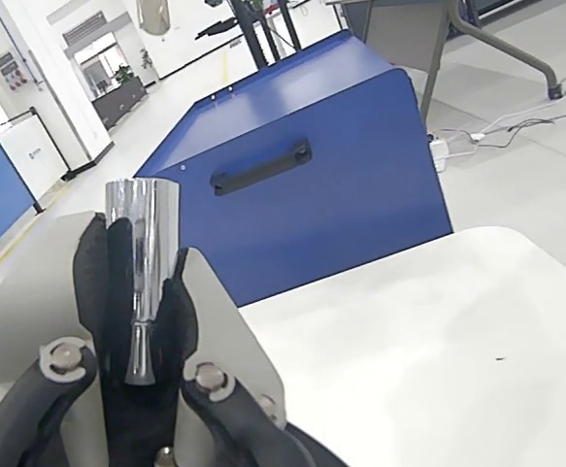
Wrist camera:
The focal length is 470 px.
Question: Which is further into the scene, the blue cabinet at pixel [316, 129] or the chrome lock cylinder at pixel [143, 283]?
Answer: The blue cabinet.

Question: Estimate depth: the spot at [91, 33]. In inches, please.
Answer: 268.4 in.

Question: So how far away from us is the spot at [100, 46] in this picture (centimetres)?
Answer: 691.3 cm.

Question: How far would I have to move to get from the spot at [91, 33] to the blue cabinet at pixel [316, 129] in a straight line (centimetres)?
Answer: 744.4 cm.

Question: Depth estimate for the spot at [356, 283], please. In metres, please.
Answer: 0.644 m.

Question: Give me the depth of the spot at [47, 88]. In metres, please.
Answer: 5.382 m.

